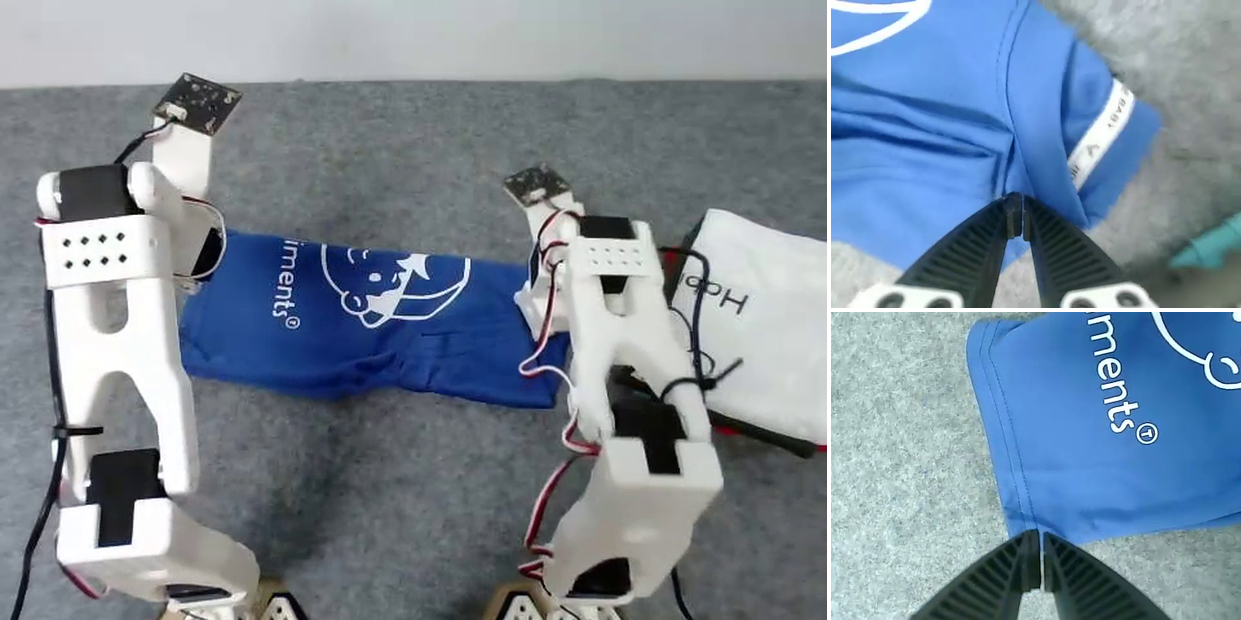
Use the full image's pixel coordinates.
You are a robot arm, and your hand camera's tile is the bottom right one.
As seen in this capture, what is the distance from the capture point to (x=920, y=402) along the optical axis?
0.226m

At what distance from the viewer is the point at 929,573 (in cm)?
25.4

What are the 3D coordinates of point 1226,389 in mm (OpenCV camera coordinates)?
(100, -40, 201)

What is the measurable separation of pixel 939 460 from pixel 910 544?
0.195 feet

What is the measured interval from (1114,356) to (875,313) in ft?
0.425

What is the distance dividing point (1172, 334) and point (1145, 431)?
0.052m

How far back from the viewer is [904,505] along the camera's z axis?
244 millimetres

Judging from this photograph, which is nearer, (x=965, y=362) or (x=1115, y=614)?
(x=1115, y=614)

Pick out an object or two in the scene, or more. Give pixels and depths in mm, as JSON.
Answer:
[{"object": "grey covering", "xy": [876, 440], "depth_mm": 236}]

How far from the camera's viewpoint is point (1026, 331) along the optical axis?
0.660 ft

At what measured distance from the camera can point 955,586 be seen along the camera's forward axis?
4.02 inches

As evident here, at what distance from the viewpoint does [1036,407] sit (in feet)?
0.650

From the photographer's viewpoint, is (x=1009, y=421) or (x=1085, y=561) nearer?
(x=1085, y=561)

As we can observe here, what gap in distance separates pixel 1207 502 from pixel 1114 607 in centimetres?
14.2

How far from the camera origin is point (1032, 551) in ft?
0.402

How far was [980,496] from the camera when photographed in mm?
237

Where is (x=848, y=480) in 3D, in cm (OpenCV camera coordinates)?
(-11.4, 0.9, 24.5)
